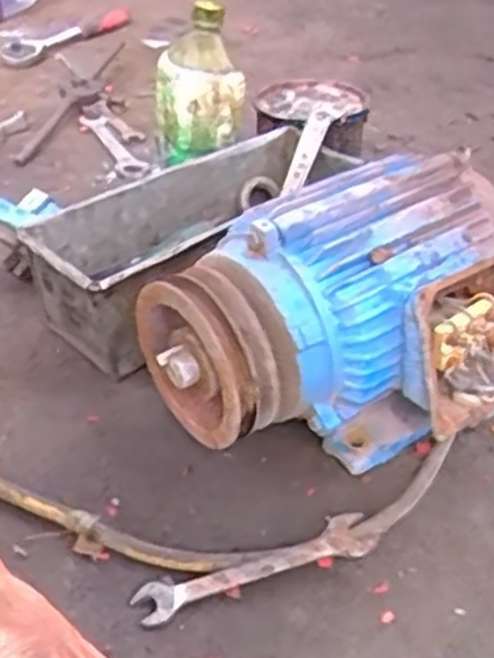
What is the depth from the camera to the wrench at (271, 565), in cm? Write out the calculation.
Edge pixels: (141, 621), (380, 538)
True size parallel to the image plane ≈ 16.3 cm
Size in pixels = √((380 − 141)² + (621 − 538)²) = 253 px
Focal length ≈ 820 px
Distance = focal length × true size / size in pixels = 820 × 16.3 / 253 = 52.8 cm
